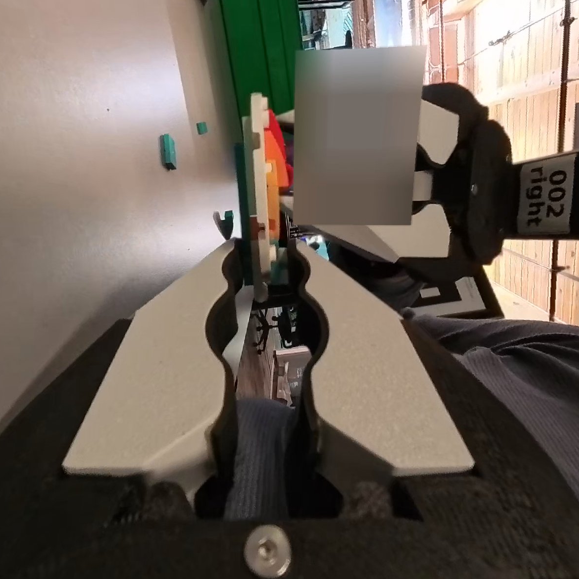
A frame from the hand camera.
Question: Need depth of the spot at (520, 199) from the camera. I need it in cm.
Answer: 22.8cm

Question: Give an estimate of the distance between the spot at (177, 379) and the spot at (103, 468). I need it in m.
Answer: 0.021m

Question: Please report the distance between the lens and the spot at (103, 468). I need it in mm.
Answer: 62mm

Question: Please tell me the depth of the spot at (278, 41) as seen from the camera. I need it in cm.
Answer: 52.4cm

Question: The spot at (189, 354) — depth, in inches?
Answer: 3.3in

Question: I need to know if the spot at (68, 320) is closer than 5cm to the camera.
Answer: no

